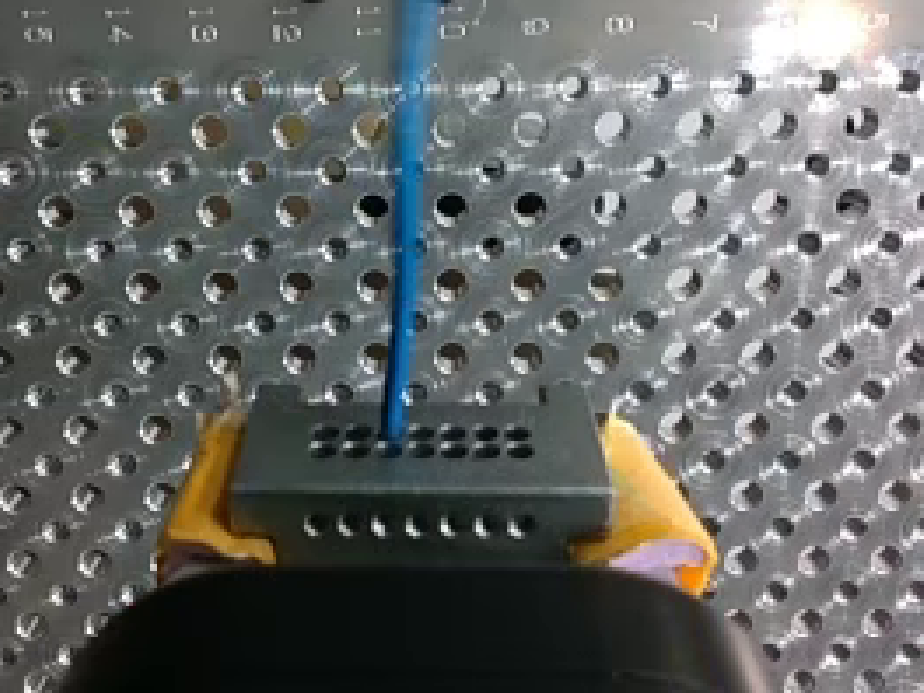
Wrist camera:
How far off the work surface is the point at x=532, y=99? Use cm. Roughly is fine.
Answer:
Its height is 0 cm.
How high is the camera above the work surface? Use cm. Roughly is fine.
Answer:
The camera is at 26 cm.
